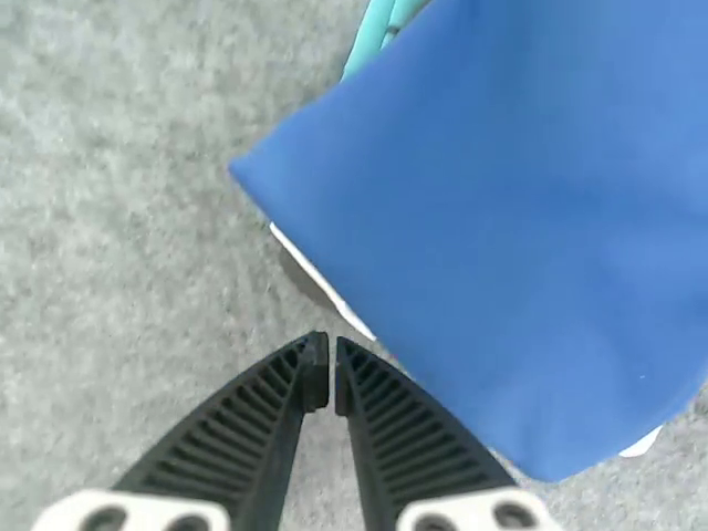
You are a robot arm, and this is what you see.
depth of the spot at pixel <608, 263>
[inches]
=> 6.0 in.
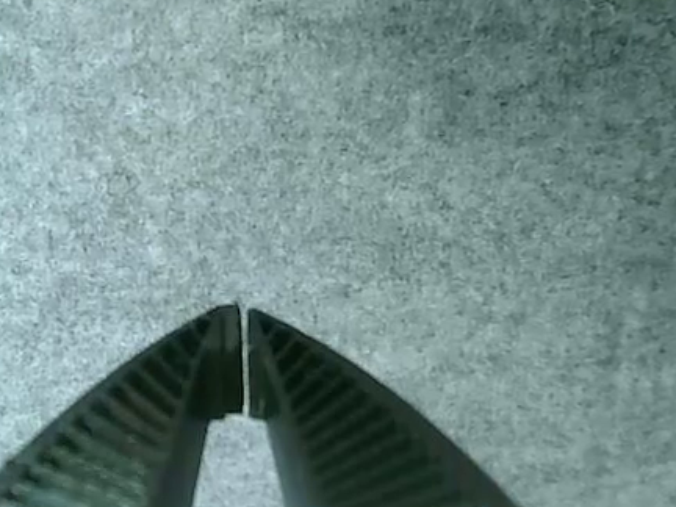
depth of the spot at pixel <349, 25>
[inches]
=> 7.8 in.
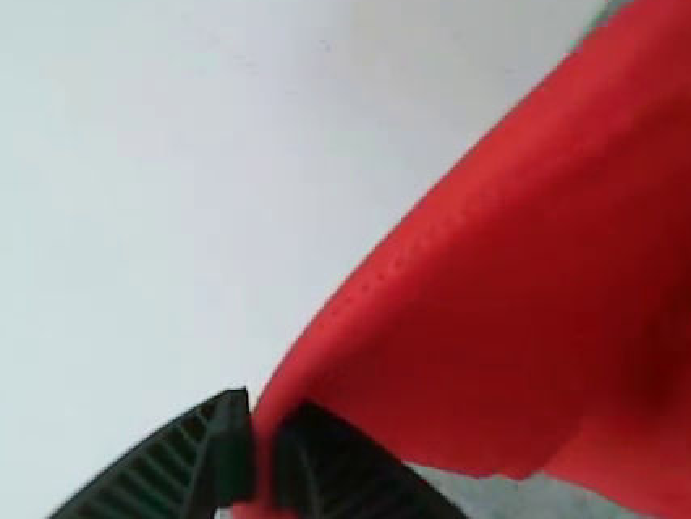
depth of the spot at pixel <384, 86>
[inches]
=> 12.5 in.
